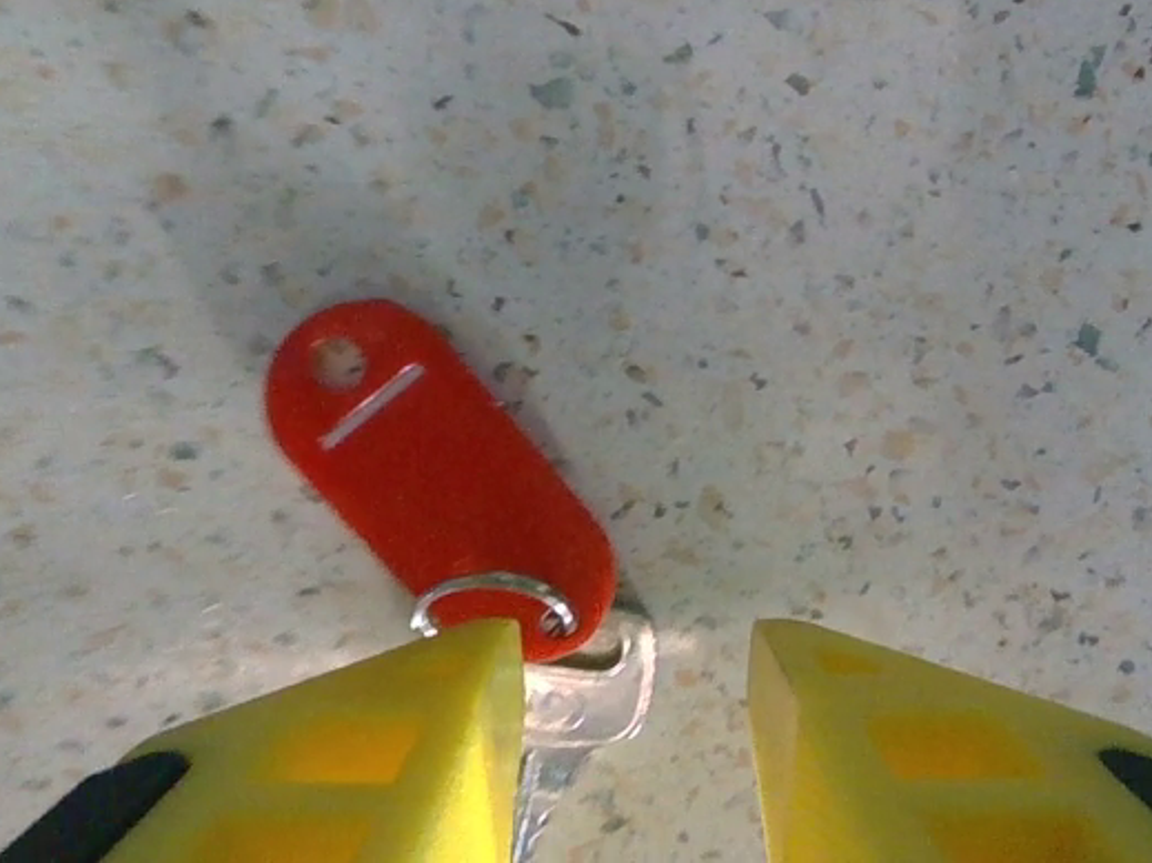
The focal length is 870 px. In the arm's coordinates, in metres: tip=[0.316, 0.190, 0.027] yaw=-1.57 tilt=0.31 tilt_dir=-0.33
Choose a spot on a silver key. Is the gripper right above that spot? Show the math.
Silver key: pixel (587, 702)
Where the gripper would land: (624, 608)
Offset right in the image ≈ -0.005 m
Offset up in the image ≈ -0.013 m
Image right, in the arm's axes = (cos(yaw), sin(yaw)) = (cos(-1.57), sin(-1.57)) = (0.001, -1.000)
Image up, in the arm's axes = (-sin(yaw), cos(yaw)) = (1.000, 0.001)
Move = offset right × image right + offset up × image up = -0.005 × (0.001, -1.000) + (-0.013) × (1.000, 0.001) = (-0.013, 0.005) m
New position = tip + move = (0.316, 0.190) + (-0.013, 0.005) = (0.303, 0.195) m
Distance to move = √((-0.013)² + 0.005²) = 0.014 m
Lined up (within 0.02 m)? 0.014 < 0.02, so yes
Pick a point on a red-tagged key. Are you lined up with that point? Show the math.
Red-tagged key: pixel (380, 413)
Where the gripper would land: (624, 608)
Offset right in the image ≈ -0.027 m
Offset up in the image ≈ 0.026 m
Image right, in the arm's axes = (cos(yaw), sin(yaw)) = (cos(-1.57), sin(-1.57)) = (0.001, -1.000)
Image up, in the arm's axes = (-sin(yaw), cos(yaw)) = (1.000, 0.001)
Move = offset right × image right + offset up × image up = -0.027 × (0.001, -1.000) + 0.026 × (1.000, 0.001) = (0.026, 0.027) m
New position = tip + move = (0.316, 0.190) + (0.026, 0.027) = (0.342, 0.217) m
Distance to move = √(0.026² + 0.027²) = 0.037 m
Lined up (within 0.02 m)? 0.037 ≥ 0.02, so no
